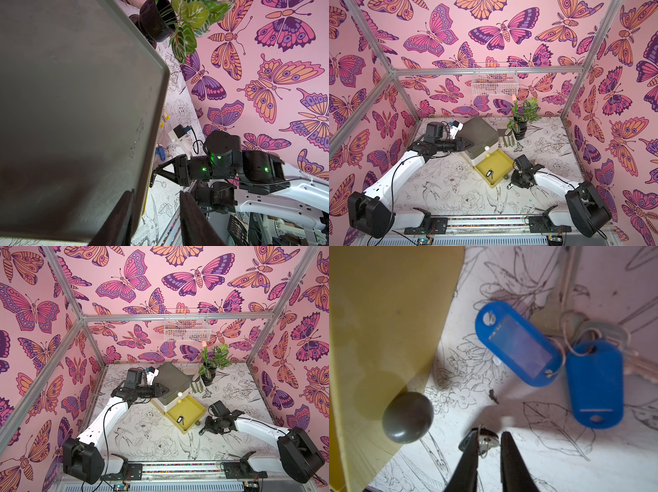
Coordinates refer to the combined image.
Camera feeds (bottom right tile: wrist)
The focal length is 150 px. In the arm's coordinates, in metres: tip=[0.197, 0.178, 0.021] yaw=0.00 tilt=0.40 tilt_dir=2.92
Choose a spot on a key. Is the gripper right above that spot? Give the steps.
Key: at (488, 440)
Spot straight below the gripper: (500, 422)
Offset right in the picture ≈ -0.008 m
Offset up in the picture ≈ -0.014 m
Picture right, in the arm's axes = (cos(yaw), sin(yaw)) = (cos(0.00), sin(0.00)) = (1.000, 0.000)
Picture up, in the arm's axes = (-sin(yaw), cos(yaw)) = (0.000, 1.000)
Move = offset right · picture right + offset up · picture up = -0.008 · (1.000, 0.000) + (-0.014) · (0.000, 1.000) = (-0.008, -0.014) m
Target = tip + move = (0.197, 0.178) + (-0.008, -0.014) = (0.189, 0.164) m
Distance to move = √((-0.008)² + (-0.014)²) = 0.016 m
Lined up (within 0.02 m)? 0.016 < 0.02, so yes
